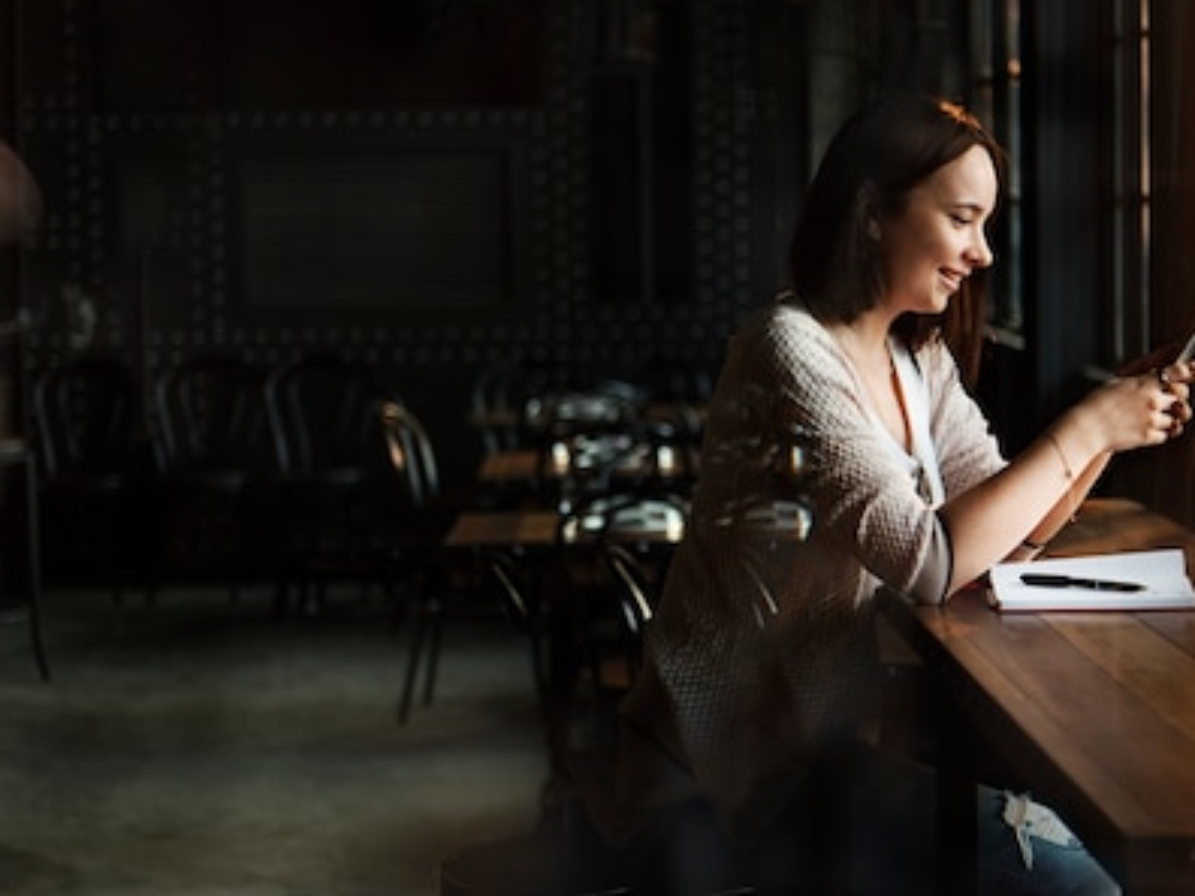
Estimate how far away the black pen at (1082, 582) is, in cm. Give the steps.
Opposite edges: (1019, 578), (1144, 587)
Physical size across the view ≈ 14.4 cm
Size in the image = √((1144 − 1019)² + (587 − 578)²) = 125 px
Focal length ≈ 2730 px
Distance = focal length × physical size ÷ size in the image = 2730 × 14.4 ÷ 125 = 314.5 cm
